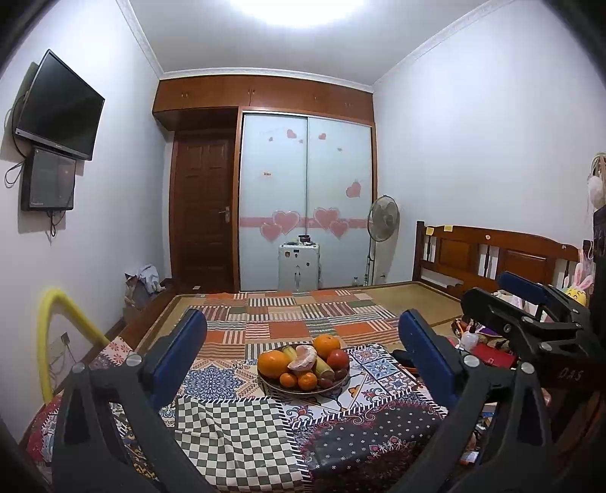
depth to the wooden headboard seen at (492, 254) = 111 centimetres
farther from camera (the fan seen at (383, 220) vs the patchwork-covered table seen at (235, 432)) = the fan
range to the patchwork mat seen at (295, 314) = 122 centimetres
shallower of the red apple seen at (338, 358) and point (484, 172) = the red apple seen at (338, 358)
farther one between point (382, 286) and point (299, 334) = point (382, 286)
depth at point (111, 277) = 136 centimetres
